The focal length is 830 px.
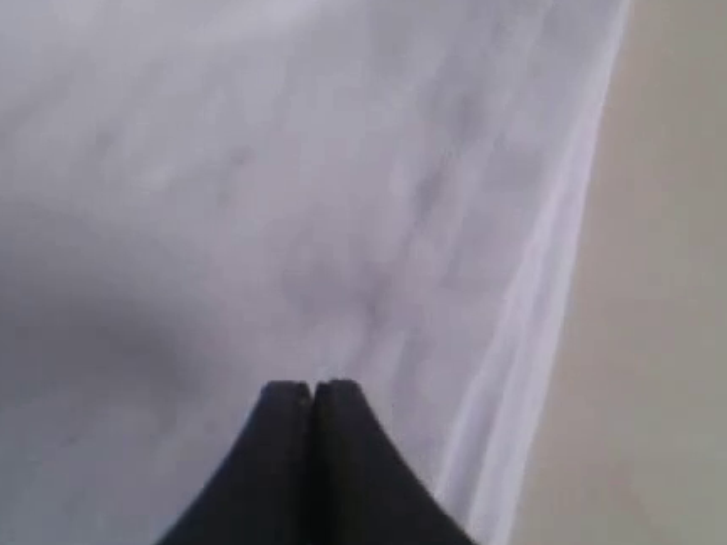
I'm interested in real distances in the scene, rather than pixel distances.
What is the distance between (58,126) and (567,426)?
0.109 m

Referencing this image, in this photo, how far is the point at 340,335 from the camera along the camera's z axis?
15.2 cm

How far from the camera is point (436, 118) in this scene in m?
0.153

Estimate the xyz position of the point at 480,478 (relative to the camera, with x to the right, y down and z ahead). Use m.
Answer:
(0.020, 0.035, 0.147)

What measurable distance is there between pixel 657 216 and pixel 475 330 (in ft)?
0.123

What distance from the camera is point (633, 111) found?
0.151 meters

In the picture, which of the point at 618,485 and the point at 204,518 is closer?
the point at 204,518

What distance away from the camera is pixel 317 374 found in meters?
0.151

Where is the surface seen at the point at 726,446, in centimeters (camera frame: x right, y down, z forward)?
(6.0, 2.9, 14.6)

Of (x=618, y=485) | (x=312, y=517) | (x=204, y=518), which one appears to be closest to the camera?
(x=204, y=518)

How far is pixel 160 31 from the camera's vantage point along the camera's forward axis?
158mm

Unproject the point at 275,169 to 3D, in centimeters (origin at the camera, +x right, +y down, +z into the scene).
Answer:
(-1.7, -1.9, 15.5)

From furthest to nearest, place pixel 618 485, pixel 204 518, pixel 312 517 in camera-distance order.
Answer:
pixel 618 485 > pixel 312 517 > pixel 204 518

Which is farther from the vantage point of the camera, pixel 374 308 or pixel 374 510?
pixel 374 308

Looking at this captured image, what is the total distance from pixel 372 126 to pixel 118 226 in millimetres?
52

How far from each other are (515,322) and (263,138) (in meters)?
0.057

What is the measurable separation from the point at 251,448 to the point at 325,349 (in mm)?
56

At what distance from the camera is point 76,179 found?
157 millimetres

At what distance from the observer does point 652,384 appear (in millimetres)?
147

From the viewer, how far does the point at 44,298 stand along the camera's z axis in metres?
0.155

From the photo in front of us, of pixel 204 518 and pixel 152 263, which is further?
pixel 152 263

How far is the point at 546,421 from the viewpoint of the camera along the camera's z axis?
0.148 metres

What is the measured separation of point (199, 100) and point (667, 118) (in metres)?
0.086
